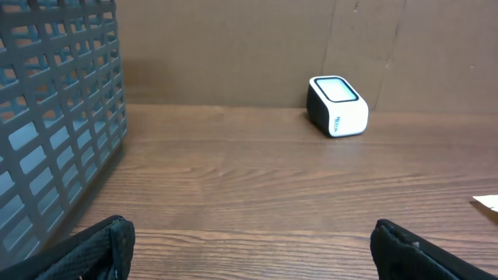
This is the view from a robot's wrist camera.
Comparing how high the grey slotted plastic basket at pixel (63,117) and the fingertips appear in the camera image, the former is higher.
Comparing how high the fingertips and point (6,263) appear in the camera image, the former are higher.
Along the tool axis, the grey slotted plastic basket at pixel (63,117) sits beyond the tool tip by 0.151 meters.
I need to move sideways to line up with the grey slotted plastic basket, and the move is 0.177 meters left.
